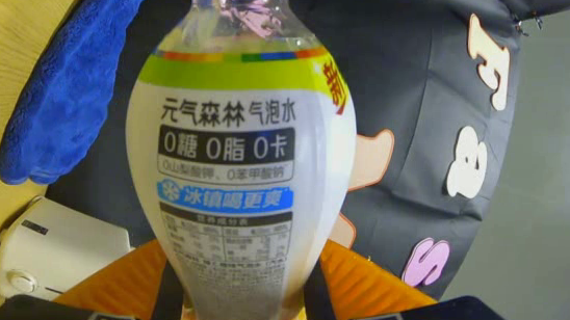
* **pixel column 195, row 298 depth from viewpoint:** 100 millimetres.
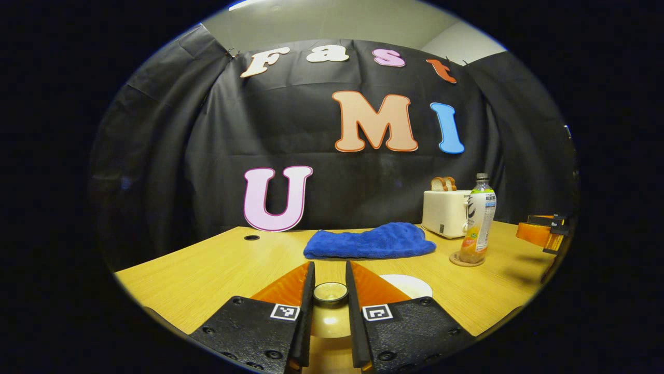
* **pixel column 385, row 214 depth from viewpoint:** 657 millimetres.
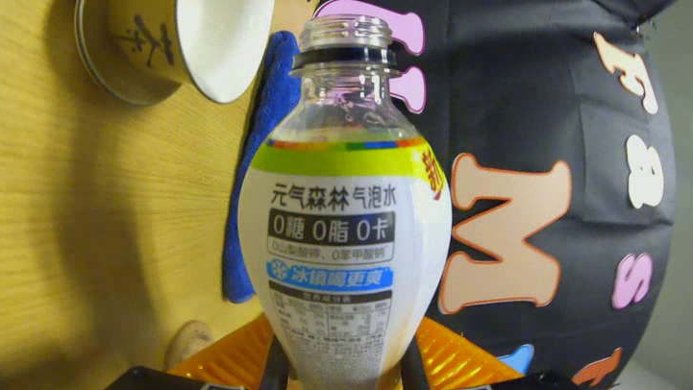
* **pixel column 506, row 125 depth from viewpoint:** 634 millimetres.
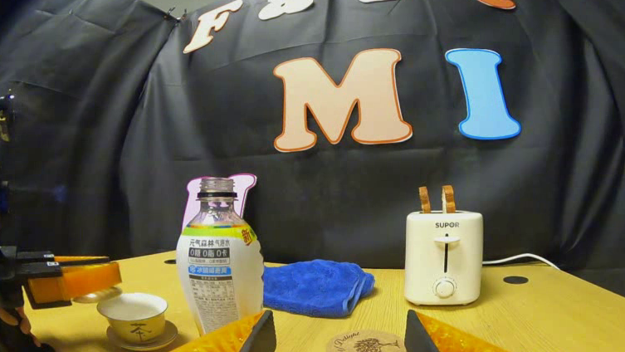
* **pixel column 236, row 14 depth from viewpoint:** 993 millimetres.
